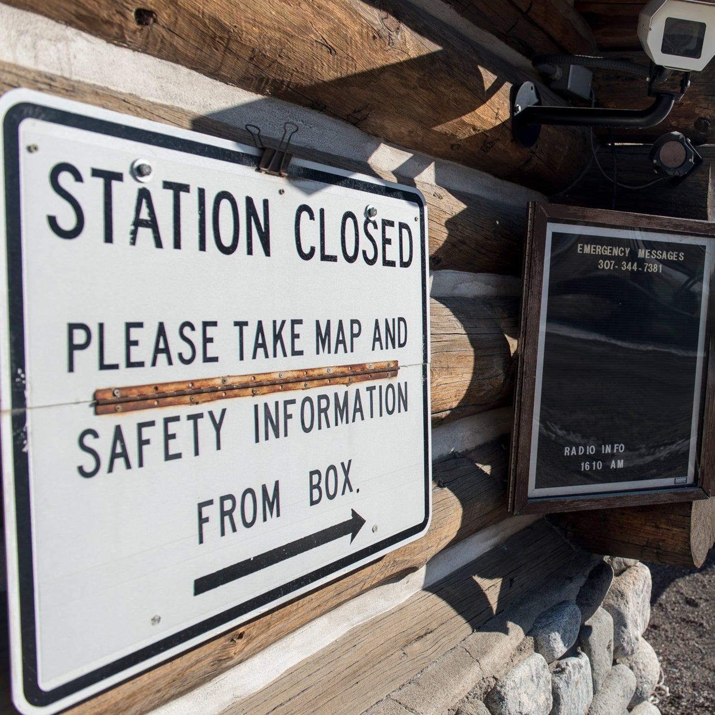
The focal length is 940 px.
What depth would a depth sensor at the camera report for the black binder clip?
A. 1.5 metres
B. 2.3 metres
C. 0.9 metres
Answer: A.
Work out how far the wooden log near <471, 354> is from the camera's viewpoint.
A. 2.0 metres
B. 8.3 metres
C. 4.0 metres
D. 1.0 metres
Answer: A.
Please tell me the depth of the rusty metal hinge as seen from the camera.
A. 2.8 metres
B. 1.4 metres
C. 0.7 metres
Answer: B.
How far from the camera would you say the round rock near <629, 608> is?
A. 3.7 metres
B. 2.6 metres
Answer: B.
